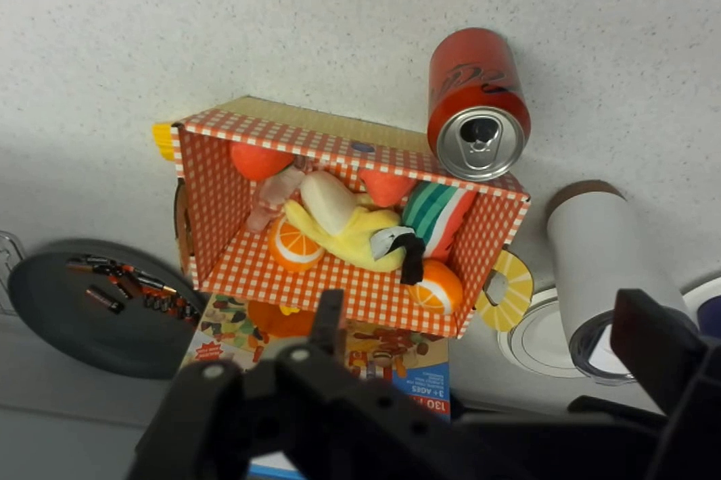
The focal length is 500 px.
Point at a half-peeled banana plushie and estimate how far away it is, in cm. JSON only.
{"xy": [358, 236], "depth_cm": 45.0}
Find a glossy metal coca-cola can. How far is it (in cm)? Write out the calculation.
Pixel: (477, 94)
Edges: (428, 105), (525, 105)
Span in the image = 525 - 428 = 97 px
Actual span ~ 6.0 cm
Depth = focal length * actual span / span in the image = 500 * 6.0 / 97 = 30.9 cm
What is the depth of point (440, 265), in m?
0.460
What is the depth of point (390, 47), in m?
0.383
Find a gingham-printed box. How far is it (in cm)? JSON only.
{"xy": [209, 182], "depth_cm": 41.1}
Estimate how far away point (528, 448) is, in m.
0.089
